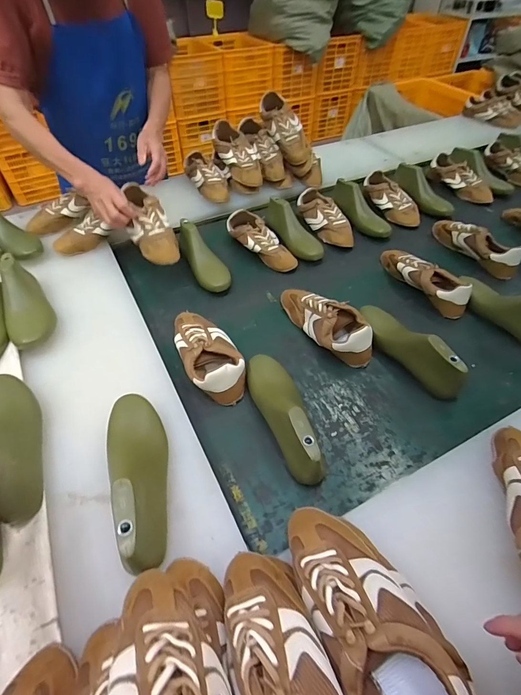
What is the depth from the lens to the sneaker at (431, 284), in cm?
85.9
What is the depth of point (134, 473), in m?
0.451
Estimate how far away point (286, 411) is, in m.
0.565
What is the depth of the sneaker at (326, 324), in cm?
75.4
